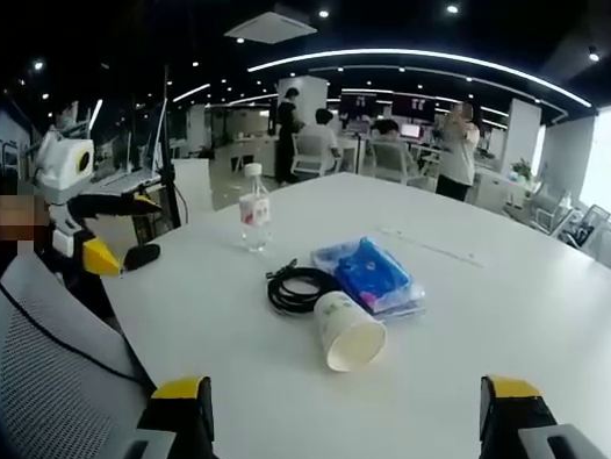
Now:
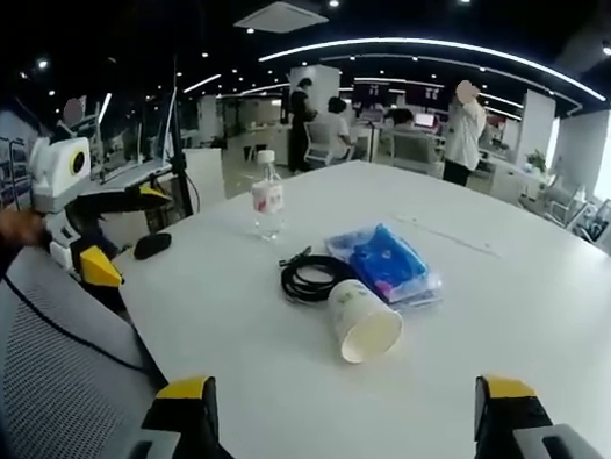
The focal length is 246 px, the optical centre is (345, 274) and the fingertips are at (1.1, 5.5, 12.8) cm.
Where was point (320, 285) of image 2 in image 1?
[305, 296]
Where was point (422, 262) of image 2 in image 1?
[405, 273]
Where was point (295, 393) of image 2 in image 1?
[283, 401]
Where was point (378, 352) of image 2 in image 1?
[363, 361]
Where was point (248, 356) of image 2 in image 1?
[236, 365]
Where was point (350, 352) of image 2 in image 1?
[336, 361]
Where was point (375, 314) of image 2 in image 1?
[359, 324]
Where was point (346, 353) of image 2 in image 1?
[332, 362]
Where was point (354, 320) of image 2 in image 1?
[339, 330]
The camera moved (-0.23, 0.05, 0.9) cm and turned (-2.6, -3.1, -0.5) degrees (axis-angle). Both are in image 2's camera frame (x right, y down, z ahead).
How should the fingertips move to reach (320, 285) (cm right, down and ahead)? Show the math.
In image 1: (305, 296)
Lens distortion: small
Without the rotation = (305, 296) rotated by (2.6, 3.1, 0.5) degrees = (319, 284)
Disparity in x = 319 - 320 = -1 px, too small to triangulate
Depth ≈ 34.0 cm
Right of the camera = (x - centre x) * depth / focal length = (320 - 345) * 34.0 / 246 = -3.5 cm
Down from the camera = (y - centre y) * depth / focal length = (285 - 274) * 34.0 / 246 = 1.5 cm
From the fingertips = (right, down, depth) - fingertips = (-3.5, 1.5, 34.0) - (1.1, 5.5, 12.8) = (-4.6, -4.0, 21.2) cm
Between the fingers? no
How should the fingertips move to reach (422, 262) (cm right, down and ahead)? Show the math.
In image 1: (405, 273)
Lens distortion: small
Without the rotation = (405, 273) rotated by (2.6, 3.1, 0.5) degrees = (419, 262)
Disparity in x = 419 - 422 = -3 px, too small to triangulate
Depth ≈ 34.2 cm
Right of the camera ≈ 11.1 cm
Down from the camera ≈ -1.7 cm
From the fingertips = (right, down, depth) - fingertips = (11.1, -1.7, 34.2) - (1.1, 5.5, 12.8) = (10.0, -7.2, 21.4) cm
Between the fingers? no
